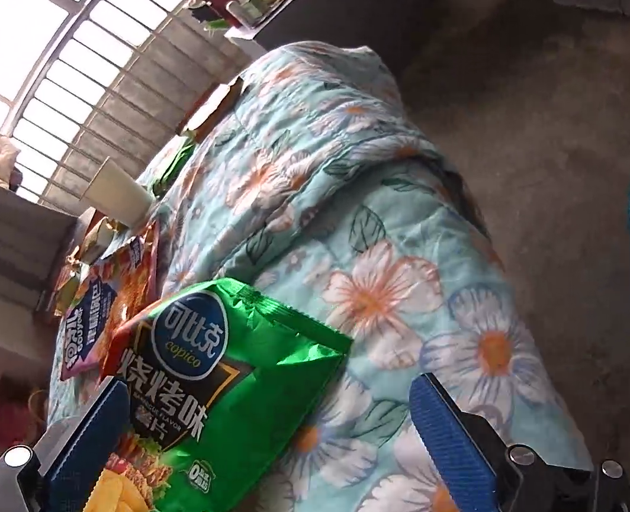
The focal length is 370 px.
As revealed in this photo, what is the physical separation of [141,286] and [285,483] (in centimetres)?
25.2

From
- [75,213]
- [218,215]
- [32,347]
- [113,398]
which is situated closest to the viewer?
[113,398]

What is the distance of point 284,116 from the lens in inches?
12.39

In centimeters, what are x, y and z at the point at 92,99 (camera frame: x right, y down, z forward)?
(-134.9, -102.0, 181.9)

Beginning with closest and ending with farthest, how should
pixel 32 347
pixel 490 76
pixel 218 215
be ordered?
pixel 218 215
pixel 490 76
pixel 32 347

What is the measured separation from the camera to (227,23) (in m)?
1.28

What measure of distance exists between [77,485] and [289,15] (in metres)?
1.06

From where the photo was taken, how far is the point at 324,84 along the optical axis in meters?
0.32

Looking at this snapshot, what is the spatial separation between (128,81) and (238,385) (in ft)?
7.60

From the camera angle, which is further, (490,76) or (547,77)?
(490,76)

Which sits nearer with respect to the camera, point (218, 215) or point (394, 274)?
point (394, 274)

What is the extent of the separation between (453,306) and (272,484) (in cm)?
13.5

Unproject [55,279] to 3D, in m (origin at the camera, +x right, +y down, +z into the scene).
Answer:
(-0.983, 0.073, 1.129)

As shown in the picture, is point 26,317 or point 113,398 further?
point 26,317

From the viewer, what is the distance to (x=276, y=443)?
0.17m

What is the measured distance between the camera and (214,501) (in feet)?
0.54

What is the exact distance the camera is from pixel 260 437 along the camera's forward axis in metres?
0.18

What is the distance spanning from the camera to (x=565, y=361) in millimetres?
481

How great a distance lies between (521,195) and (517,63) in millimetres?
435

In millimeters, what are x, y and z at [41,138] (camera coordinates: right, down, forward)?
(-1736, -818, 1786)

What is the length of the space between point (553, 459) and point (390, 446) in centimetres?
7.4

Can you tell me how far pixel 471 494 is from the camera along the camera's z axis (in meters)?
0.07

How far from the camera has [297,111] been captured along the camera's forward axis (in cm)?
30.6
